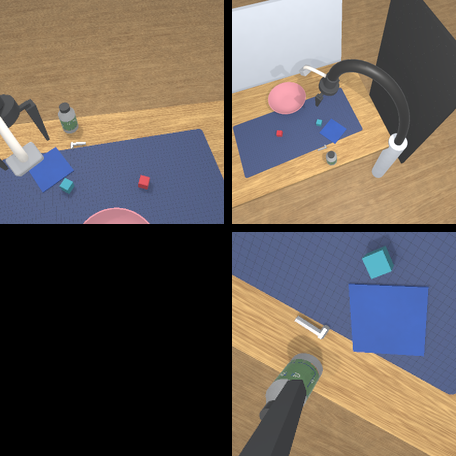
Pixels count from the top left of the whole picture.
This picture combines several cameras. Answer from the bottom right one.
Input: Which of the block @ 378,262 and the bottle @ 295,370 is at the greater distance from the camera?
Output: the bottle
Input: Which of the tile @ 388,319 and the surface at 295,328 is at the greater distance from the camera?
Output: the surface at 295,328
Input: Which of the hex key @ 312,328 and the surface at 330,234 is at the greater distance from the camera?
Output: the hex key @ 312,328
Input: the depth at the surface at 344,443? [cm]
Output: ~145.1cm
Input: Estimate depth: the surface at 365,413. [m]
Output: ~0.439m
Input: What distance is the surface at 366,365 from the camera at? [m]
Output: ~0.391m
